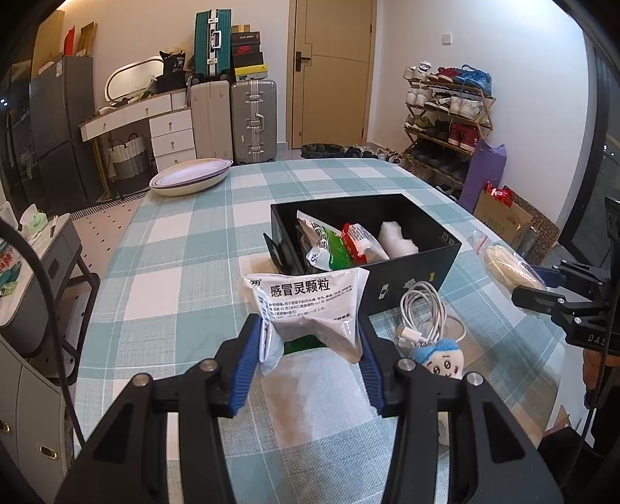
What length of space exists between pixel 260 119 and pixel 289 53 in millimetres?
884

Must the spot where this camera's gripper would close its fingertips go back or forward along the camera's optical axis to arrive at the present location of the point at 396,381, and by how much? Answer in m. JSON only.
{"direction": "back", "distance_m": 0.058}

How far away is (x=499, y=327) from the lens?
0.212 m

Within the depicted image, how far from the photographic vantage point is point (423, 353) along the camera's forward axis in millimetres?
149

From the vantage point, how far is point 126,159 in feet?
4.386

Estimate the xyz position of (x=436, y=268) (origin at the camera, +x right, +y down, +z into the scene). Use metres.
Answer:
(0.133, 0.012, 0.222)

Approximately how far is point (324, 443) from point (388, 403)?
115 millimetres

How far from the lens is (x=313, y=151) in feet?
4.391

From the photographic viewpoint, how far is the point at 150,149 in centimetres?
152.1

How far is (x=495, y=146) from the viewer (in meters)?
1.066

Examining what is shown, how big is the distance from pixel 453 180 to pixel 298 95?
64.18 inches

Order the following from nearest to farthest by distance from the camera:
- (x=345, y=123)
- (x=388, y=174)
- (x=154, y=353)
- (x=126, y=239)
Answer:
(x=154, y=353) → (x=126, y=239) → (x=388, y=174) → (x=345, y=123)

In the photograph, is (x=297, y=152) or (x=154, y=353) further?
(x=297, y=152)

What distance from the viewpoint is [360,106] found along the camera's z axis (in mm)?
2176

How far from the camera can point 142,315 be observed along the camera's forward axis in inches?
8.26

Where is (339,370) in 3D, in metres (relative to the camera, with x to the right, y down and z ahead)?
(0.026, 0.096, 0.186)

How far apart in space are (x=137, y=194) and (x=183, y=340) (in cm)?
193.7

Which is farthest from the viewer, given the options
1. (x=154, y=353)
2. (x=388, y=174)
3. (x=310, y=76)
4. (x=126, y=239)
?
(x=310, y=76)

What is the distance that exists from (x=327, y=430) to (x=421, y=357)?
0.089 m

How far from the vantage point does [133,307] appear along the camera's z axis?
21.6cm

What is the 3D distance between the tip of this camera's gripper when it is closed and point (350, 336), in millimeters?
31

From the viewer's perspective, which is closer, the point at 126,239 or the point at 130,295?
the point at 130,295

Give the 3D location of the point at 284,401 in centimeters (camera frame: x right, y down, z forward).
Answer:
(-1.9, 11.3, 16.2)

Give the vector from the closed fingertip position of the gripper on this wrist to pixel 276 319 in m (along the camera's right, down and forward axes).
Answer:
(-0.017, -0.002, -0.009)

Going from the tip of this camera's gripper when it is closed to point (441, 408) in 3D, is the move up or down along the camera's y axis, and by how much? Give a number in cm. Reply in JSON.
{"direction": "down", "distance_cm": 1.8}

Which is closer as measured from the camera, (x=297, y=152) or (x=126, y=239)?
(x=126, y=239)

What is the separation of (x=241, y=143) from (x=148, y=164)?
2.715 feet
